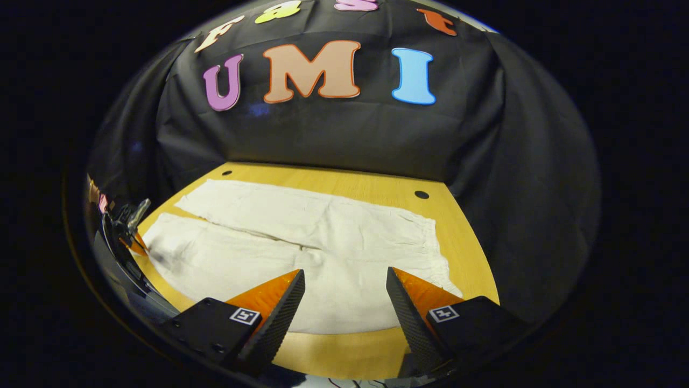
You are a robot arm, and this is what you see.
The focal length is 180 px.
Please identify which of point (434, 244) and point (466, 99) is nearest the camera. Point (434, 244).
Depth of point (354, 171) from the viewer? 0.717 meters.
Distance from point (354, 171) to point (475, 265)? 0.590 meters.
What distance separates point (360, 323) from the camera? 0.198 meters.
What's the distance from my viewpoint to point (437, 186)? 0.641 meters.
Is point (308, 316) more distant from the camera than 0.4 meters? No.
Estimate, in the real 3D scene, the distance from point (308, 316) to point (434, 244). 0.309 meters.
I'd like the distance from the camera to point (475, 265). 0.278 meters.
